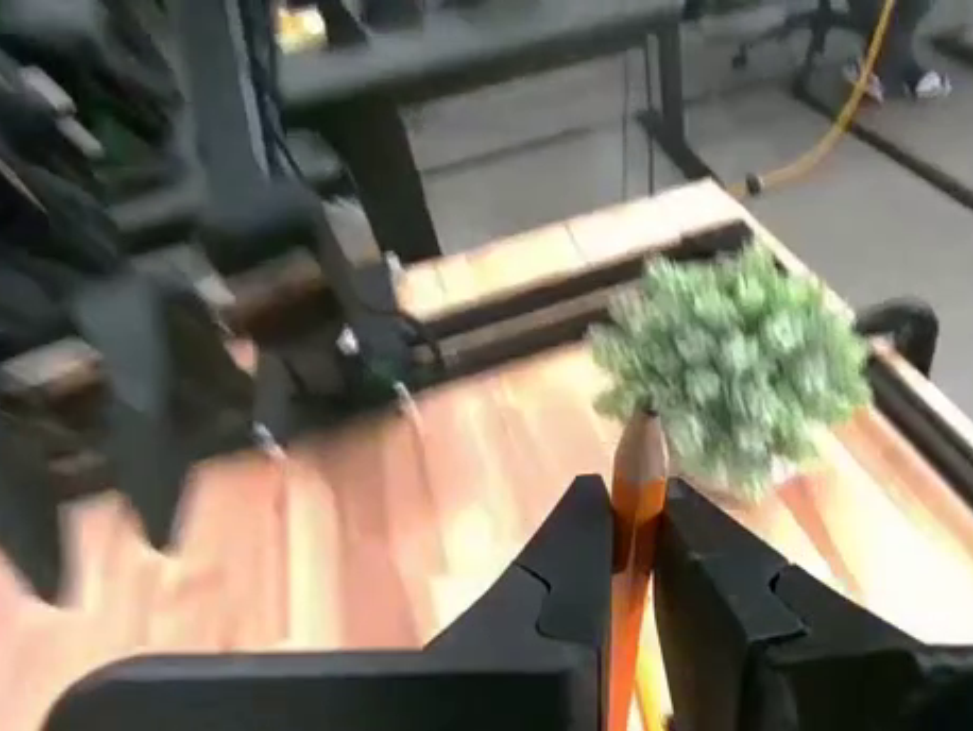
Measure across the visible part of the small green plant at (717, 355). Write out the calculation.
Real size ≈ 13.8 cm
Edges: (641, 279), (813, 451)
Apparent size = √((813 - 641)² + (451 - 279)²) = 243 px
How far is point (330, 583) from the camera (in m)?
0.430
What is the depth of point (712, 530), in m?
0.084
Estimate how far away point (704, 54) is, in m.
3.262
